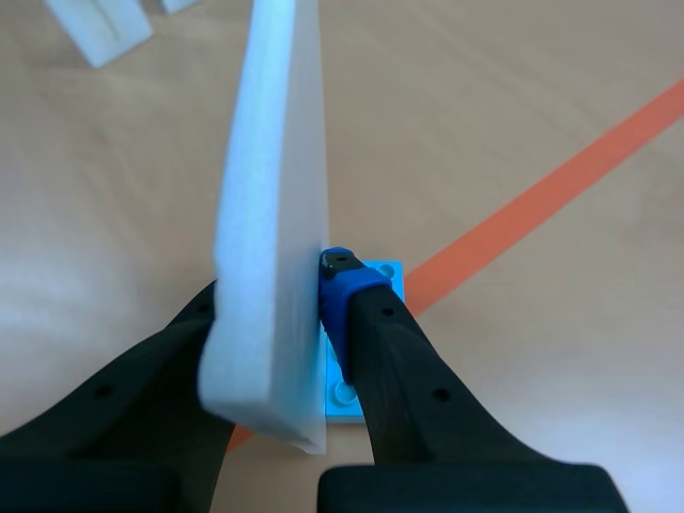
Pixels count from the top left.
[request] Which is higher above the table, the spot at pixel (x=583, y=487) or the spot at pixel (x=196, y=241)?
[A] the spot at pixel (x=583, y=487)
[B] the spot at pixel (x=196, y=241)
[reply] A
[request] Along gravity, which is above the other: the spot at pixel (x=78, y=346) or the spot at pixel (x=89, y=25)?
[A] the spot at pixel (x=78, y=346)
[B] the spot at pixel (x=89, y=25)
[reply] B
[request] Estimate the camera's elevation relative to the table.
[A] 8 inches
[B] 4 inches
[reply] A
